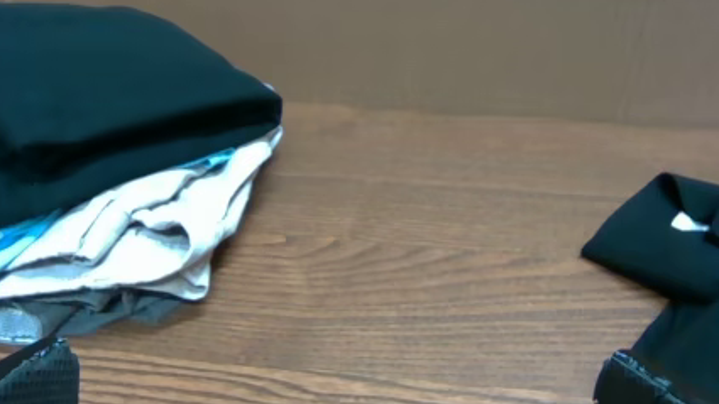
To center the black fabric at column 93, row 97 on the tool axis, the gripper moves 15.2 cm left and 3.2 cm down.
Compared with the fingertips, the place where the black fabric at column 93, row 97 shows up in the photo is higher.
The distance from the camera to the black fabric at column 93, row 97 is 33.4 cm.
